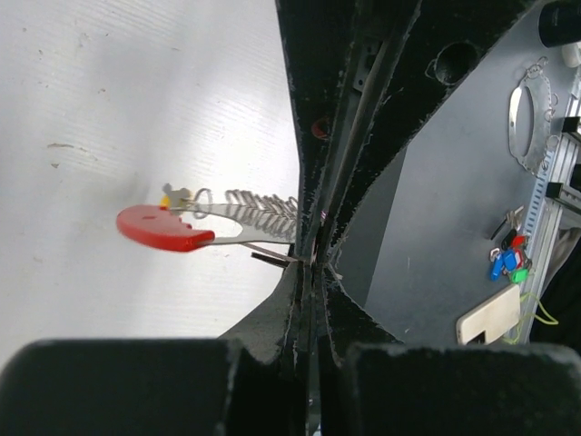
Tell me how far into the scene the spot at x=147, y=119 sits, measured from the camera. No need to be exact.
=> 36 cm, roughly.
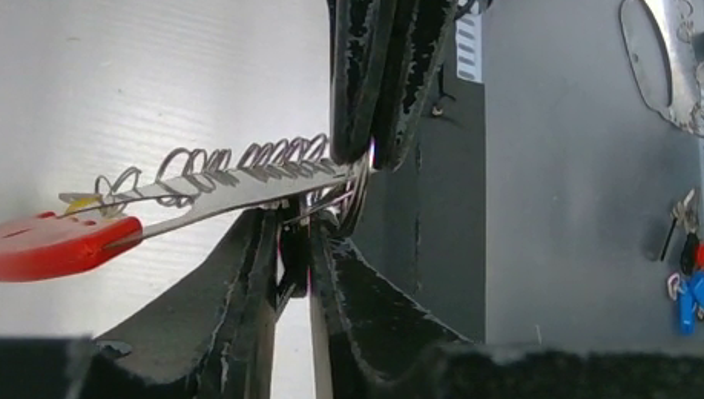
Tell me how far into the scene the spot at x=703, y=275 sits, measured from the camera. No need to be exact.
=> 67 cm, roughly.
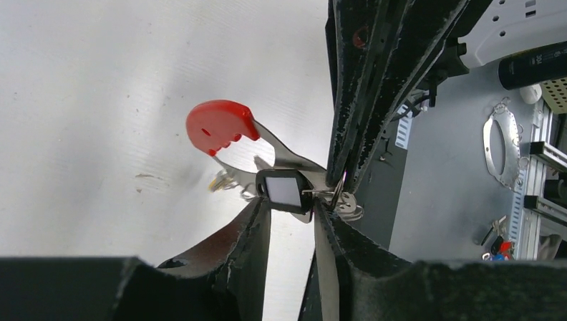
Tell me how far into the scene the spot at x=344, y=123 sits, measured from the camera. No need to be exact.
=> 11 cm, roughly.
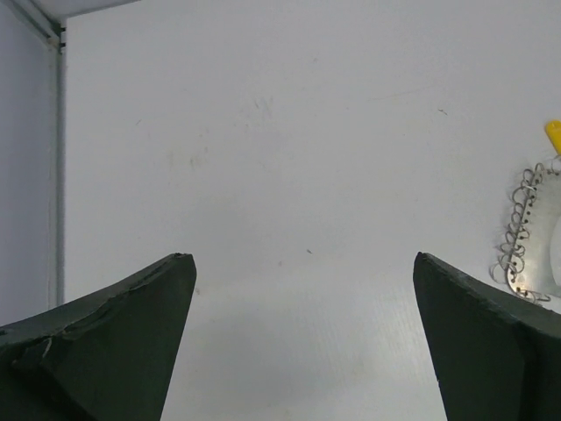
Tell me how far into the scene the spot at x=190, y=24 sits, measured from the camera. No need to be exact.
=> 57 cm, roughly.
